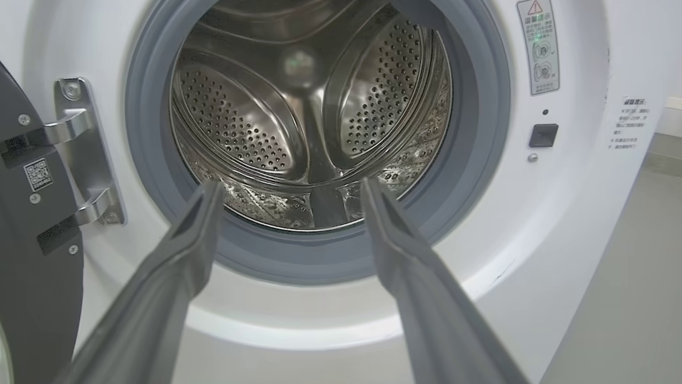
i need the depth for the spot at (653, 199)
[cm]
The camera is separated from the spot at (653, 199) by 117.0 centimeters.
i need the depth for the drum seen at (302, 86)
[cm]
The camera is separated from the drum seen at (302, 86) by 66.6 centimeters.
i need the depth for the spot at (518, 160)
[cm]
The camera is separated from the spot at (518, 160) by 35.8 centimeters.
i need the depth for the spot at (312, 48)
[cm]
The camera is separated from the spot at (312, 48) by 63.3 centimeters.
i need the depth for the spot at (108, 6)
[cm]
The camera is separated from the spot at (108, 6) by 23.9 centimeters.
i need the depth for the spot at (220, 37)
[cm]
The camera is separated from the spot at (220, 37) by 59.0 centimeters.
